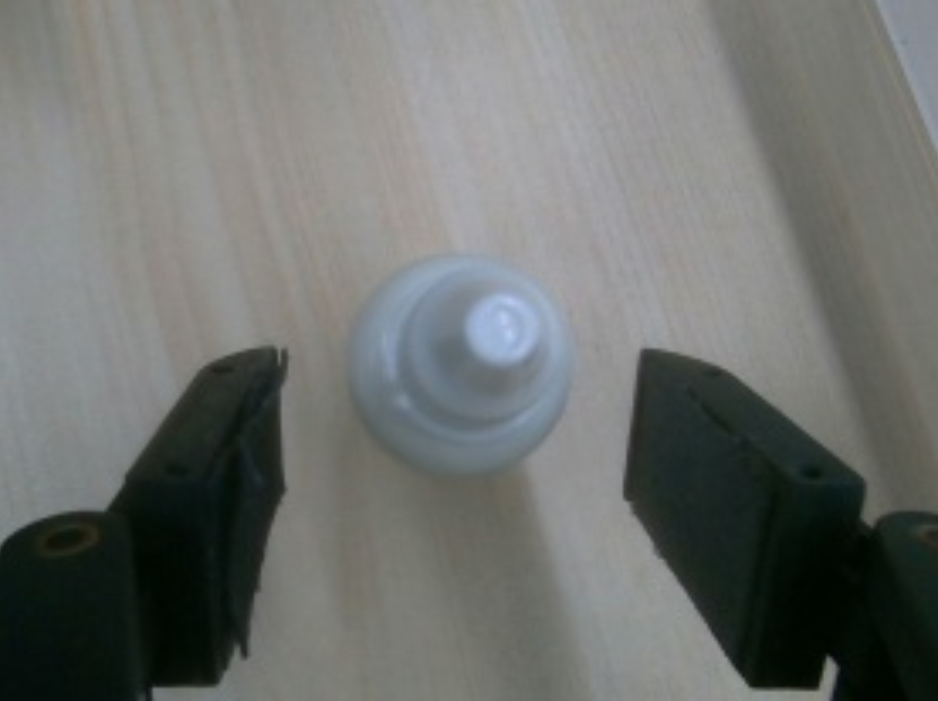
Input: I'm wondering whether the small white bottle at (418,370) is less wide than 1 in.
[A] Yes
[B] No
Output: [B] No
